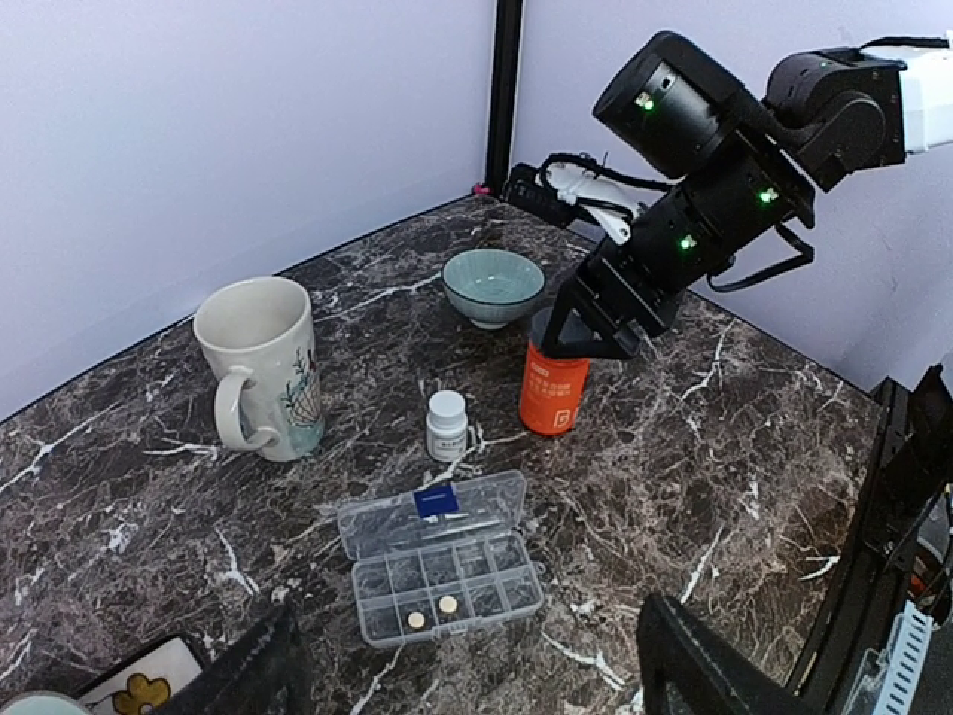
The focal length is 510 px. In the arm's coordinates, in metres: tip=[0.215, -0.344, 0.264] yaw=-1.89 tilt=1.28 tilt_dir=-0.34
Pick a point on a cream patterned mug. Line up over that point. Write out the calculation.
Cream patterned mug: pixel (253, 328)
Going straight down, the gripper lands: below the picture
Gap right in the picture ≈ -0.169 m
Gap up in the picture ≈ 0.288 m
Picture right, in the arm's axes = (cos(yaw), sin(yaw)) = (cos(-1.89), sin(-1.89)) = (-0.314, -0.949)
Picture up, in the arm's axes = (-sin(yaw), cos(yaw)) = (0.949, -0.314)
Move = gap right × picture right + gap up × picture up = -0.169 × (-0.314, -0.949) + 0.288 × (0.949, -0.314) = (0.326, 0.070) m
Target = tip + move = (0.215, -0.344) + (0.326, 0.070) = (0.541, -0.274) m
Distance to move = √(0.326² + 0.070²) = 0.333 m
Already lined up (within 0.02 m)? 0.333 ≥ 0.02, so no
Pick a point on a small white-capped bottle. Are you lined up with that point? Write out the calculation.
Small white-capped bottle: pixel (448, 405)
Going straight down, the gripper lands: below the picture
Gap right in the picture ≈ -0.003 m
Gap up in the picture ≈ 0.246 m
Picture right, in the arm's axes = (cos(yaw), sin(yaw)) = (cos(-1.89), sin(-1.89)) = (-0.314, -0.949)
Picture up, in the arm's axes = (-sin(yaw), cos(yaw)) = (0.949, -0.314)
Move = gap right × picture right + gap up × picture up = -0.003 × (-0.314, -0.949) + 0.246 × (0.949, -0.314) = (0.234, -0.074) m
Target = tip + move = (0.215, -0.344) + (0.234, -0.074) = (0.449, -0.418) m
Distance to move = √(0.234² + (-0.074)²) = 0.245 m
Lined up (within 0.02 m)? 0.245 ≥ 0.02, so no
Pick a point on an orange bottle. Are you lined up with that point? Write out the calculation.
Orange bottle: pixel (554, 383)
Going straight down, the gripper lands: below the picture
Gap right in the picture ≈ 0.082 m
Gap up in the picture ≈ 0.267 m
Picture right, in the arm's axes = (cos(yaw), sin(yaw)) = (cos(-1.89), sin(-1.89)) = (-0.314, -0.949)
Picture up, in the arm's axes = (-sin(yaw), cos(yaw)) = (0.949, -0.314)
Move = gap right × picture right + gap up × picture up = 0.082 × (-0.314, -0.949) + 0.267 × (0.949, -0.314) = (0.228, -0.162) m
Target = tip + move = (0.215, -0.344) + (0.228, -0.162) = (0.443, -0.506) m
Distance to move = √(0.228² + (-0.162)²) = 0.280 m
Lined up (within 0.02 m)? 0.280 ≥ 0.02, so no
